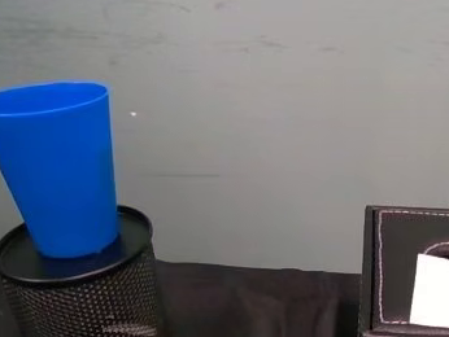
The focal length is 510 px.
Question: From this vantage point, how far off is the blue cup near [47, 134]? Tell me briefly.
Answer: From the viewpoint of this photo, the blue cup near [47, 134] is 23.3 cm away.

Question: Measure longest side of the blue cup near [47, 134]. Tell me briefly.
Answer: The physical length of the blue cup near [47, 134] comes to roughly 9.4 cm.

